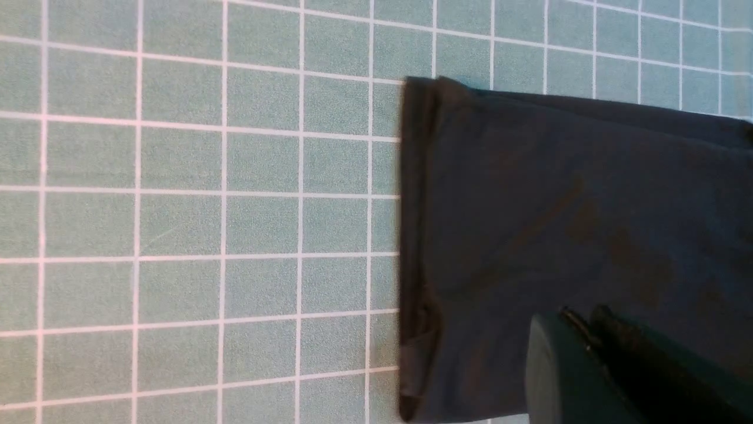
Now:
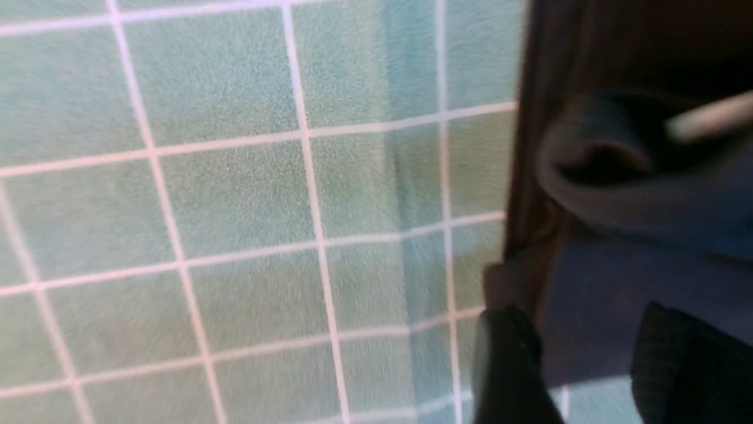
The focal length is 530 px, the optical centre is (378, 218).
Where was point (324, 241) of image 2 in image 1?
[372, 310]
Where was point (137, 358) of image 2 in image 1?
[264, 371]
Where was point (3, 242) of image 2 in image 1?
[221, 292]
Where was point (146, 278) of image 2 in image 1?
[283, 321]
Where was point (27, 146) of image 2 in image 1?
[251, 245]
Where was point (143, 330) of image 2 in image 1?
[272, 352]
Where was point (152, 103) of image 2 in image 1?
[311, 232]
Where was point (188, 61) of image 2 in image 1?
[331, 215]
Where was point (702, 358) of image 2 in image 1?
on the gripper
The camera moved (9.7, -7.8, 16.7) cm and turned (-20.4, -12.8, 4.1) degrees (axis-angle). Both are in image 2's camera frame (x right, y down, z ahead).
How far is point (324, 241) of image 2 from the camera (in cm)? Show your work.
Same point in image 1: (372, 310)
Lens distortion: small
With the camera's turn undone = (372, 310) rotated by (20.4, 12.8, -4.1) degrees = (493, 114)
Parallax in x = 493 - 324 = 169 px
Pixels from centre = 493 - 378 = 115 px
Depth = (focal length × move right - pixels from centre × move ahead) / parallax = (530 × 9.7 - 115 × 16.7) / 169 = (5141 - 1920.5) / 169 = 3220.5 / 169 = 19.1 cm
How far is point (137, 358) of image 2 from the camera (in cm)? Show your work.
Same point in image 1: (264, 371)
Lens distortion: small
With the camera's turn undone = (264, 371) rotated by (20.4, 12.8, -4.1) degrees = (391, 180)
Parallax in x = 391 - 137 = 254 px
Pixels from centre = 391 - 378 = 13 px
Depth = (focal length × move right - pixels from centre × move ahead) / parallax = (530 × 9.7 - 13 × 16.7) / 254 = (5141 - 217.1) / 254 = 4923.9 / 254 = 19.4 cm
